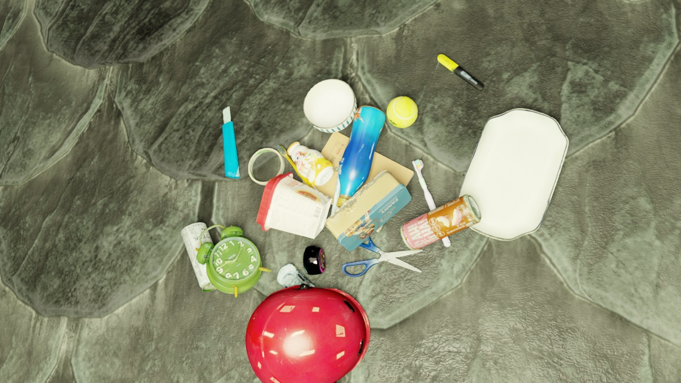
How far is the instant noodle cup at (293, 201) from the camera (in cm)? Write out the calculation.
Edges: (262, 197), (327, 215)
Physical size ≈ 14.0 cm
Size in pixels = √((327 - 262)² + (215 - 197)²) = 67 px
Focal length ≈ 490 px
Distance from the camera = focal length × physical size / size in pixels = 490 × 14.0 / 67 = 102.4 cm
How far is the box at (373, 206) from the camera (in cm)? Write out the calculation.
Edges: (338, 242), (402, 184)
Physical size ≈ 17.2 cm
Size in pixels = √((402 - 338)² + (242 - 184)²) = 86 px
Distance from the camera = focal length × physical size / size in pixels = 490 × 17.2 / 86 = 98.0 cm
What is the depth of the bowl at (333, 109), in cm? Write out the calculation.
Edges: (303, 106), (357, 106)
Physical size ≈ 11.9 cm
Size in pixels = 357 - 303 = 54 px
Distance from the camera = focal length × physical size / size in pixels = 490 × 11.9 / 54 = 108.0 cm
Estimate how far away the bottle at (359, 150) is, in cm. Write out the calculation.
Edges: (369, 106), (339, 207)
Physical size ≈ 21.9 cm
Size in pixels = √((369 - 339)² + (207 - 106)²) = 105 px
Distance from the camera = focal length × physical size / size in pixels = 490 × 21.9 / 105 = 102.2 cm
